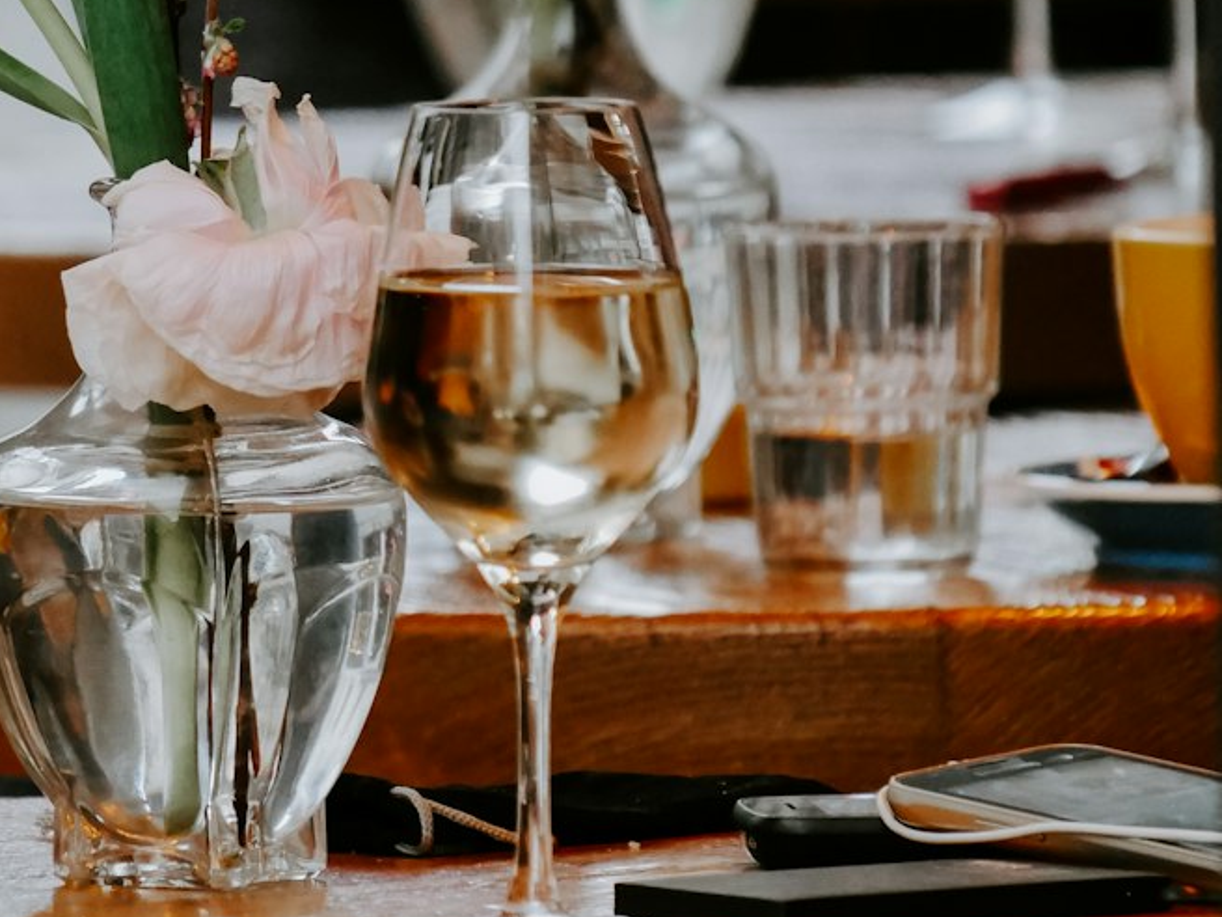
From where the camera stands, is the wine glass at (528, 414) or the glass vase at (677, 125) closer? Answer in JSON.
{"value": "wine glass"}
